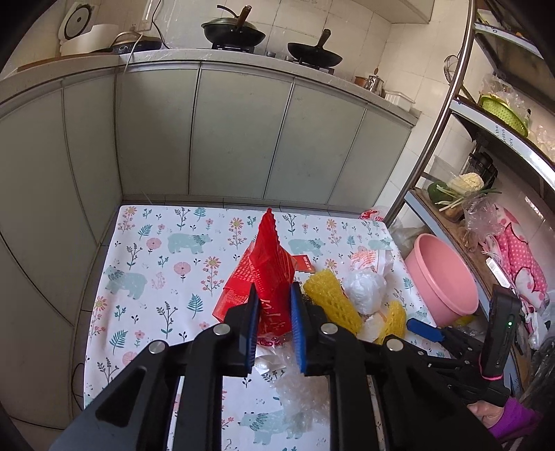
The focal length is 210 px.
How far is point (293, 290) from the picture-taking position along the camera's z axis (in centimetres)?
11.4

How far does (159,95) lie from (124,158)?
34.7 cm

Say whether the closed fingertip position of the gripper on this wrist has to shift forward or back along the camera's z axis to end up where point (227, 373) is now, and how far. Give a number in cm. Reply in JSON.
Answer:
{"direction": "back", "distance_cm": 6.5}

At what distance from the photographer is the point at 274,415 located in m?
0.158

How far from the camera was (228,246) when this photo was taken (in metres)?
0.307

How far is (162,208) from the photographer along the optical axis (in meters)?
0.312

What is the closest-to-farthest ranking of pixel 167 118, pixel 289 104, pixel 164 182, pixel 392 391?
pixel 392 391 < pixel 167 118 < pixel 289 104 < pixel 164 182

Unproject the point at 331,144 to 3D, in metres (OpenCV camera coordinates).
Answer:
(0.281, -0.468, 0.992)

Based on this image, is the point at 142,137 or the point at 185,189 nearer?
the point at 142,137

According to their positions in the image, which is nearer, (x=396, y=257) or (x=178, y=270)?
(x=178, y=270)

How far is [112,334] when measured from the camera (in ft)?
0.545

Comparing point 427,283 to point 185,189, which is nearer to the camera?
point 427,283

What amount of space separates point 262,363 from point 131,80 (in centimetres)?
101.9

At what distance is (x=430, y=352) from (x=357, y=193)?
1.155 metres

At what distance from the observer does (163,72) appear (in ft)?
1.882

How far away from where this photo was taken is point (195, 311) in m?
0.224

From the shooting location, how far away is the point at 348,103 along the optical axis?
84.2 centimetres

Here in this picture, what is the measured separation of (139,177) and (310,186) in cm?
91.7

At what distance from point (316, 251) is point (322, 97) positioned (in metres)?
0.812

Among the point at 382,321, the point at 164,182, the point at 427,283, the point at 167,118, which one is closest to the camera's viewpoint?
the point at 382,321

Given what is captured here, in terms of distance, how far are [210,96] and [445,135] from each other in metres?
1.163

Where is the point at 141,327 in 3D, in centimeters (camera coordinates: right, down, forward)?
(-14.9, 10.1, 18.7)

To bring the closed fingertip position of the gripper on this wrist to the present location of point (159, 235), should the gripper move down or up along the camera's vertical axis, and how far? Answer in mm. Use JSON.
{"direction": "up", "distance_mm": 35}

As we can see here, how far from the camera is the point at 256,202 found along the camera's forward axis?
1166 millimetres

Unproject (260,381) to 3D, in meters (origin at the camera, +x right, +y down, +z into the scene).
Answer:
(-0.016, 0.150, 0.184)

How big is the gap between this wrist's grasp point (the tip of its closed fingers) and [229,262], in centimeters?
16.9

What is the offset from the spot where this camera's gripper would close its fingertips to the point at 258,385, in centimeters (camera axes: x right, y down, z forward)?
(-1.8, 11.8, 5.0)
